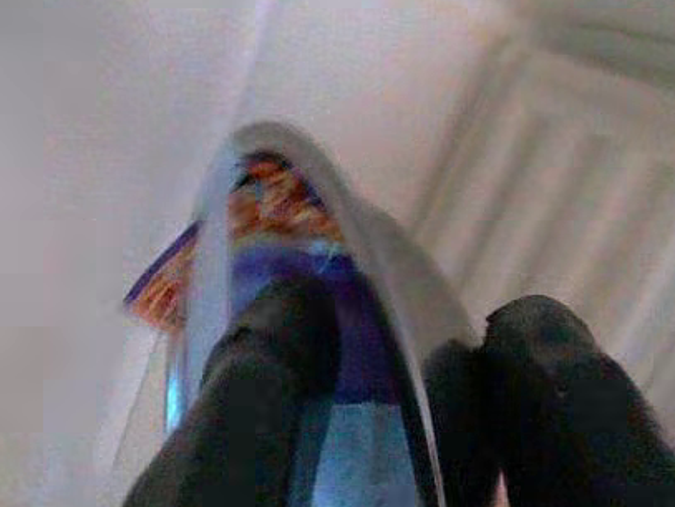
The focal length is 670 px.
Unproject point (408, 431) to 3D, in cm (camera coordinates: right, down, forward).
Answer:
(0.9, 2.1, 7.8)

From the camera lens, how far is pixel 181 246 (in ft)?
0.642

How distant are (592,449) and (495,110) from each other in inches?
12.13

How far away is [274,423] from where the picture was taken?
66 millimetres

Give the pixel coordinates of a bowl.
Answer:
[327, 449]

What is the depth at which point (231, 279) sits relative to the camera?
0.140 metres

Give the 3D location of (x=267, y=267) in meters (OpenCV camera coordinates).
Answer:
(-0.014, 0.003, 0.132)

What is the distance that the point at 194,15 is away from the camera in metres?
0.248

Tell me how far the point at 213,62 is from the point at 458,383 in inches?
7.98

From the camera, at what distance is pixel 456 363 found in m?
0.090

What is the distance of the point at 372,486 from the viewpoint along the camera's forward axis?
0.092 m

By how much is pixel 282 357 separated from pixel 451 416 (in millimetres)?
23

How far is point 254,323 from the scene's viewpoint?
8.4cm

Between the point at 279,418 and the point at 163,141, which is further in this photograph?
the point at 163,141

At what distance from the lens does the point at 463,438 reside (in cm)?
8.3

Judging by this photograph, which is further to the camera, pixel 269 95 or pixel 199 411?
pixel 269 95

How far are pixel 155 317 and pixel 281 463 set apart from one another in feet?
0.483

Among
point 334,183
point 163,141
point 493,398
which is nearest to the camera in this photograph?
point 493,398
